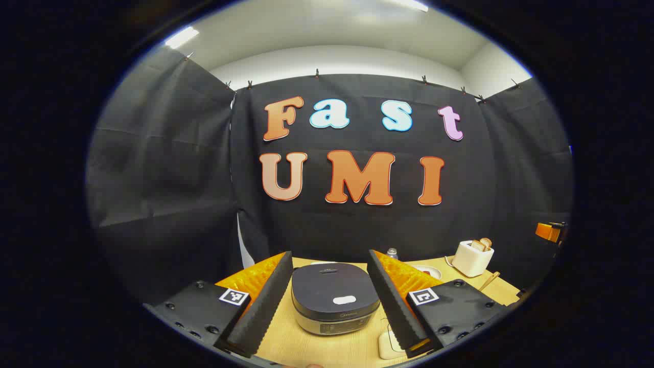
In this image, which is closer: the surface at [289, 306] or the surface at [293, 163]?
the surface at [289, 306]
Which is closer to the camera if you compare the surface at [224, 291] and the surface at [340, 125]?
the surface at [224, 291]
Estimate the camera's range to the surface at [461, 234]. Roughly is fine.
74 centimeters
How much distance separates the camera from the surface at [268, 146]? Roughly is fine.
94 centimeters
What is the depth value of the surface at [446, 217]? Roughly is fine.
76 centimeters
